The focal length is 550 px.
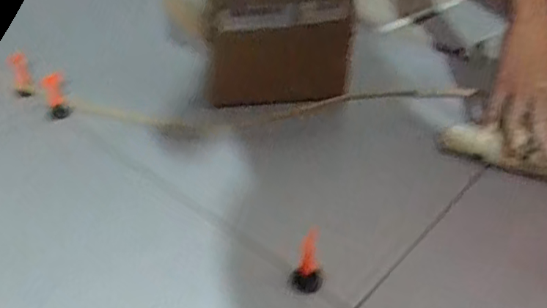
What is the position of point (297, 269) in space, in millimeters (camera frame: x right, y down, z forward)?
(26, 125, 591)

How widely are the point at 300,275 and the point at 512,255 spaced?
1.245ft

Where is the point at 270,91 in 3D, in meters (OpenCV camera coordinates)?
(-0.005, -0.116, 1.011)

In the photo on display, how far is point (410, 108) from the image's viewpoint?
85.5 centimetres

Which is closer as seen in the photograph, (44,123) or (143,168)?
(143,168)

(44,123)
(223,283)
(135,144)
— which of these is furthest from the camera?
(44,123)

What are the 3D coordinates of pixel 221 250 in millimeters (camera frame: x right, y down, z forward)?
(-60, 113, 637)

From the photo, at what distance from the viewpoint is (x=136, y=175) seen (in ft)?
2.415

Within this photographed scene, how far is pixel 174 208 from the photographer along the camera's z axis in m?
0.683

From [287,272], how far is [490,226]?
13.14 inches

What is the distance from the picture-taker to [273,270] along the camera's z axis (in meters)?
0.605

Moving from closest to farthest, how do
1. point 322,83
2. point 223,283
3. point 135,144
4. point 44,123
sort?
point 223,283
point 135,144
point 44,123
point 322,83

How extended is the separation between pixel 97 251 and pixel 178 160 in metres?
0.160

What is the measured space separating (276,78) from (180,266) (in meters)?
0.449

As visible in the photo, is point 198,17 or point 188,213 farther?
point 198,17

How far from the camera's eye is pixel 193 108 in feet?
2.742

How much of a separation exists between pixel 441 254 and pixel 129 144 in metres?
0.467

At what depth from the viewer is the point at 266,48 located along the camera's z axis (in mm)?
910

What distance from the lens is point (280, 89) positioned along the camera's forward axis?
100.2 centimetres

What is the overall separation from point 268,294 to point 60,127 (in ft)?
1.524

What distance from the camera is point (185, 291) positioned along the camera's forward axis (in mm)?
588

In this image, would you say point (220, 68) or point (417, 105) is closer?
point (417, 105)

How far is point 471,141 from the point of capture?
79.5cm
